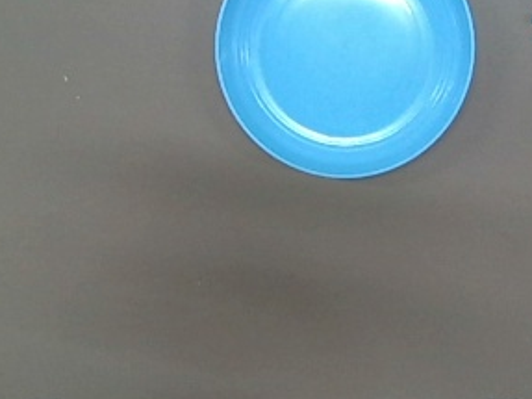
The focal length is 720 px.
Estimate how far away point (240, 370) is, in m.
0.626
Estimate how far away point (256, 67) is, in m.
0.568
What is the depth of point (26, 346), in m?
0.634
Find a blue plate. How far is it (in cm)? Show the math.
Pixel: (343, 43)
Opposite edges: (215, 47), (473, 47)
Size in pixels = 473 - 215 = 258 px
Real size ≈ 19.7 cm
Distance = focal length × real size / size in pixels = 720 × 19.7 / 258 = 55.0 cm
